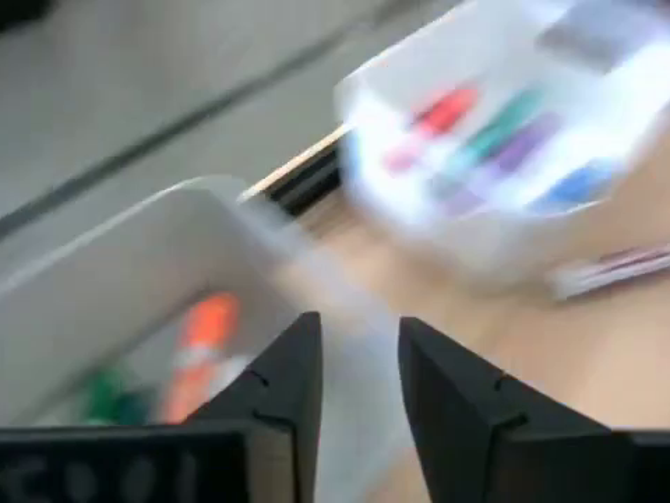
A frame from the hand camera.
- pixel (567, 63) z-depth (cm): 32
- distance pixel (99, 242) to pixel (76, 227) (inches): 47
